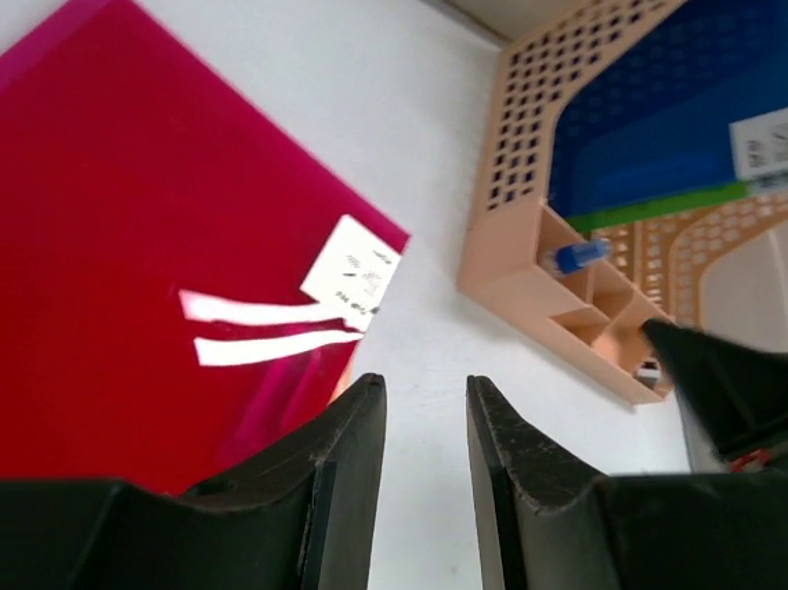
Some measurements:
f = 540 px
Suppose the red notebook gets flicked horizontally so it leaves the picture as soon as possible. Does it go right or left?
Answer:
left
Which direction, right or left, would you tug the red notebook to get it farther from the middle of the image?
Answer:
left
